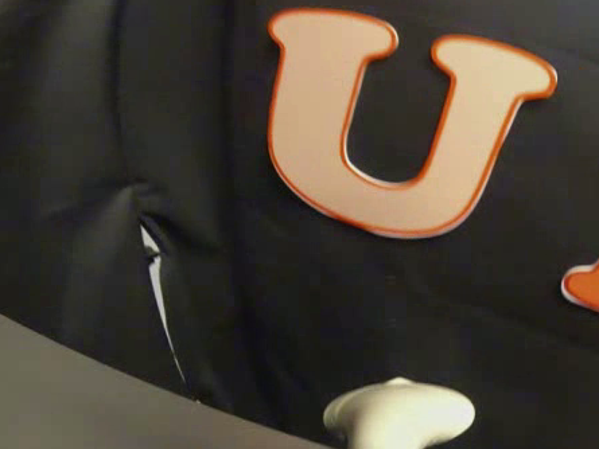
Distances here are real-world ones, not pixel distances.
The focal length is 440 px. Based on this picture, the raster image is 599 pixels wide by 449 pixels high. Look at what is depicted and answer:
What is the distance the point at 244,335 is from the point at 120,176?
0.43 m

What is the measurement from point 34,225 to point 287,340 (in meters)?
0.51

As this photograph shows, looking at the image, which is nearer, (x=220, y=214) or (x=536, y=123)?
(x=536, y=123)

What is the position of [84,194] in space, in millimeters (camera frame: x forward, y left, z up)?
(631, 332, 73)

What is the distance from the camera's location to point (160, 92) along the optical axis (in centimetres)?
60.7

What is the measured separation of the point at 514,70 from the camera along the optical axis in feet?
1.43

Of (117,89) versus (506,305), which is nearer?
(506,305)

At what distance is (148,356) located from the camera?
3.025 feet

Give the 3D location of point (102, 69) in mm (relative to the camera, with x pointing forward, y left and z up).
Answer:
(566, 289, 278)

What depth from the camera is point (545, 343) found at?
533 millimetres

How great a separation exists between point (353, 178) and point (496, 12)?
12.13 inches

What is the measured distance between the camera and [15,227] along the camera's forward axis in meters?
0.53

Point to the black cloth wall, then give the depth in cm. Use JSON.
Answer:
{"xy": [42, 102], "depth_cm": 49.8}

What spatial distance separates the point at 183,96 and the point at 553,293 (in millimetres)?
603

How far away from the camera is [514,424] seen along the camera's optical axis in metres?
0.60

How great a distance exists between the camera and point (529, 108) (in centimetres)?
44.6

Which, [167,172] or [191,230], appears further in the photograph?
[191,230]

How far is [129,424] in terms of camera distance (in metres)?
0.23
